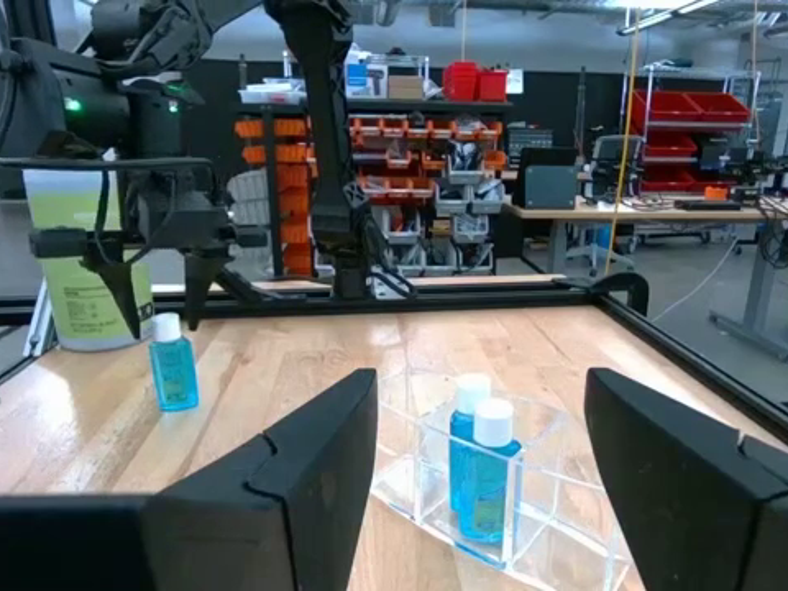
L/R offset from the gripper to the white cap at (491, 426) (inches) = right by 0.9
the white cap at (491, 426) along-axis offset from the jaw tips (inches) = 6.4
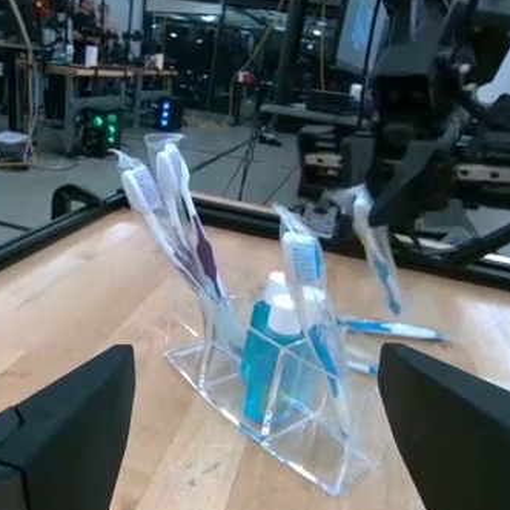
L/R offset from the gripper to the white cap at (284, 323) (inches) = right by 1.6
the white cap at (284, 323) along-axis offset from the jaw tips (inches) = 8.3
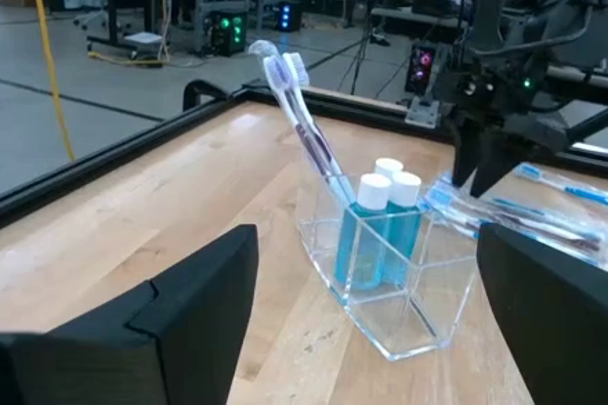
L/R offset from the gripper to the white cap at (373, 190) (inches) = right by 1.0
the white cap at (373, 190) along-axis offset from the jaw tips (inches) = 8.0
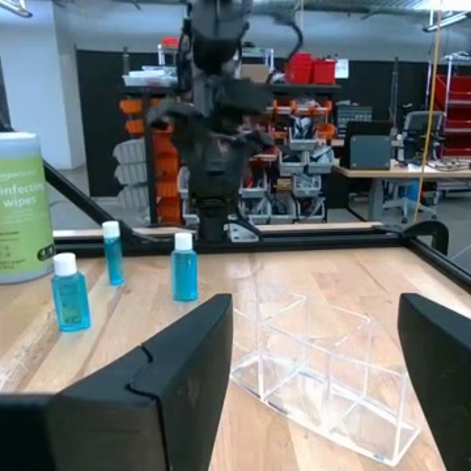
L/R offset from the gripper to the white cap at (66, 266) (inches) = left by 9.7
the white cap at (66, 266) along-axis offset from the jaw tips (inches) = 13.3
